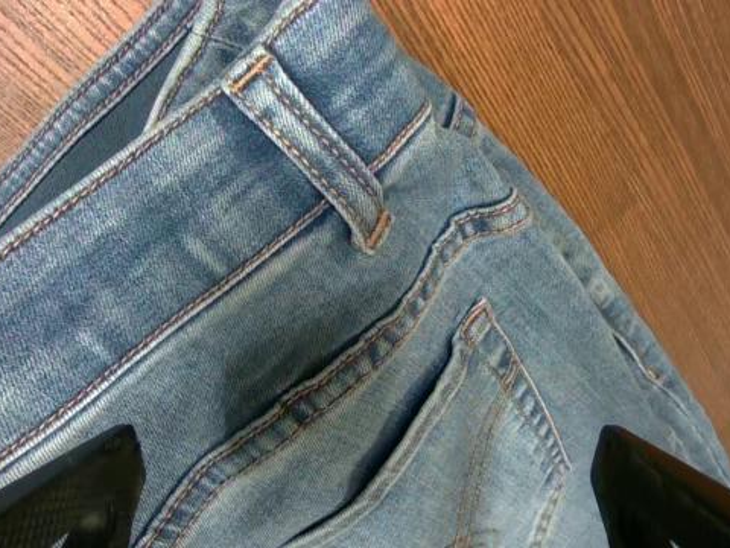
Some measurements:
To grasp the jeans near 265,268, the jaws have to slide left.
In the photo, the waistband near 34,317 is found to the left of the gripper.
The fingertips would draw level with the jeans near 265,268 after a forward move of seven centimetres.
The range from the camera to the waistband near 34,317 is fourteen centimetres.
